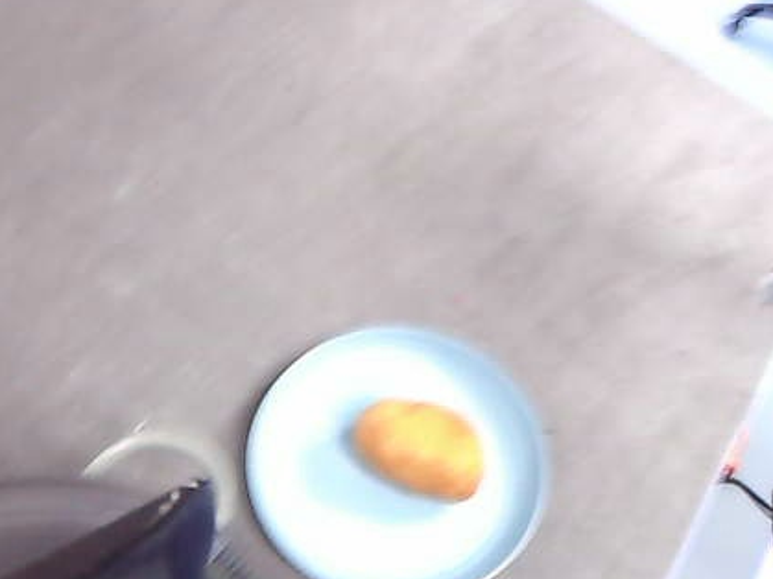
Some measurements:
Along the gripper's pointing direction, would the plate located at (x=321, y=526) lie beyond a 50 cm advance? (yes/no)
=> no
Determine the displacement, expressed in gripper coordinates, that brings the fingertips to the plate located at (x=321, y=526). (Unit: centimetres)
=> left by 11.2 / down by 23.0 / forward by 35.0
